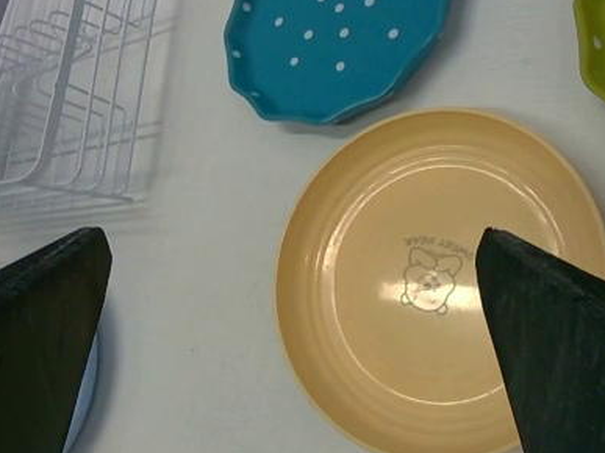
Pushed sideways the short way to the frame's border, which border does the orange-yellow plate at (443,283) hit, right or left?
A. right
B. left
A. right

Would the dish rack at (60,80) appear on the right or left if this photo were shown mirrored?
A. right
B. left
A. right

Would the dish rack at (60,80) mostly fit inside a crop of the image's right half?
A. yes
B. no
B. no

